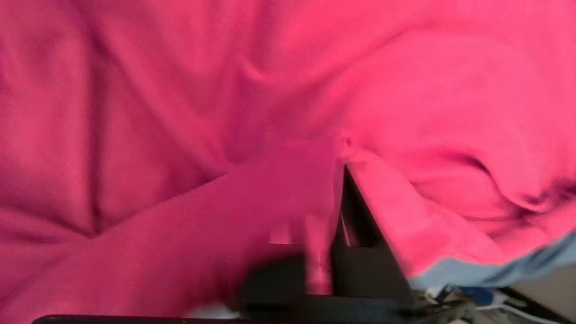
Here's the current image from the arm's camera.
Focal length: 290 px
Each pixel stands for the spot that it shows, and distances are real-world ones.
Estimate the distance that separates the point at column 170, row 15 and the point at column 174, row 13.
0.2 centimeters

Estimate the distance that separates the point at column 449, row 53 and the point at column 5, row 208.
22.5 centimeters

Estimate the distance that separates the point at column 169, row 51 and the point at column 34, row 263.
9.7 centimeters

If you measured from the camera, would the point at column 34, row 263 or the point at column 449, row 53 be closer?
the point at column 34, row 263

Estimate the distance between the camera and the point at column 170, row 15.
11.0 centimeters

